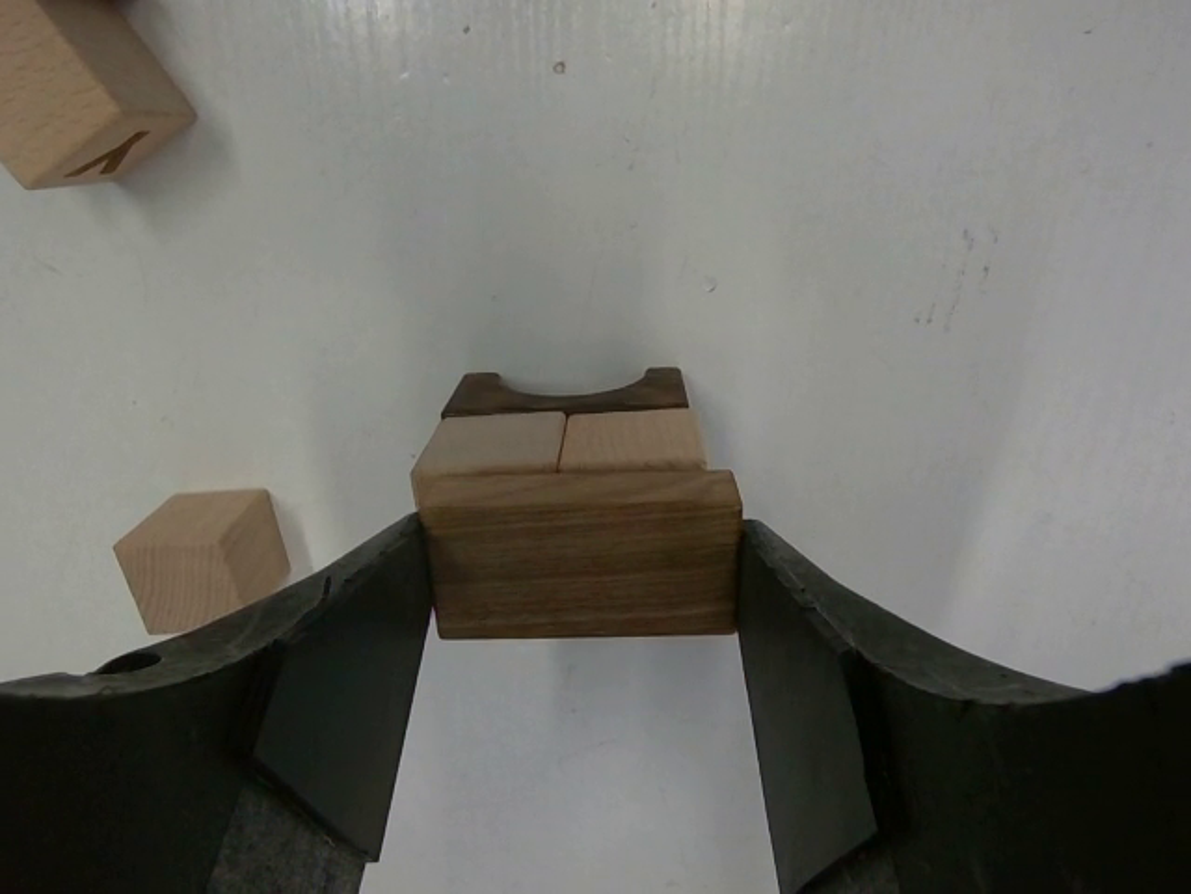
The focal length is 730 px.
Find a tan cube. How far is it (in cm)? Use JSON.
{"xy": [205, 557], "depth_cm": 19.3}
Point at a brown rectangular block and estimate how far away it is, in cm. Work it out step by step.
Position in the image: (618, 554)
Opposite edges: (580, 473), (584, 635)
Span in the image = √((584 - 580)² + (635 - 473)²) = 162 px
True span ≈ 3.2 cm
Depth = focal length × true span / span in the image = 730 × 3.2 / 162 = 14.4 cm
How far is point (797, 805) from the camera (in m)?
0.10
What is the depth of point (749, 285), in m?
0.19
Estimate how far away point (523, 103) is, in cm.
17.3
